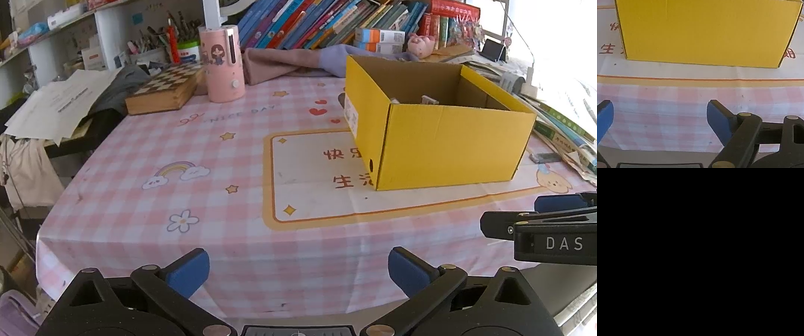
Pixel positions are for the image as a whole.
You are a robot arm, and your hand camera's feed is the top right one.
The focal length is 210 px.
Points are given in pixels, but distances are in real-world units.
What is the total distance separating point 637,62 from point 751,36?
0.552ft

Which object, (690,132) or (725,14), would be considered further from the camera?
(690,132)

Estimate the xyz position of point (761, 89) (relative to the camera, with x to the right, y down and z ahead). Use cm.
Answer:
(8.8, 1.0, 30.3)

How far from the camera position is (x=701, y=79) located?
0.305 m

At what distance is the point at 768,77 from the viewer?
318mm

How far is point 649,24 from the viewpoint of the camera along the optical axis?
263 millimetres

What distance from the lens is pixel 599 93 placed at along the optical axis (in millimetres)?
270

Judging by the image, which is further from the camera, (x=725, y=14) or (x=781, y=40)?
(x=781, y=40)

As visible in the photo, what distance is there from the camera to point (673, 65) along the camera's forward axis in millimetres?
315

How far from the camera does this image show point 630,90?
0.280 meters

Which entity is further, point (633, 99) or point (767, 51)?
point (767, 51)

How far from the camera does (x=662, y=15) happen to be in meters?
0.252

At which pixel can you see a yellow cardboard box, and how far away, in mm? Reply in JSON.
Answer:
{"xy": [707, 27], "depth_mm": 267}

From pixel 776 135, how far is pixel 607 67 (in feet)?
0.904

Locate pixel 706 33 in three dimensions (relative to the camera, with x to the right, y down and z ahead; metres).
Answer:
(0.009, -0.064, 0.275)

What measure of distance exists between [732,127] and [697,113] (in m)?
0.197

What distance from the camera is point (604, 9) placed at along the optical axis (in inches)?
15.77

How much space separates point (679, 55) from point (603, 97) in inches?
4.78
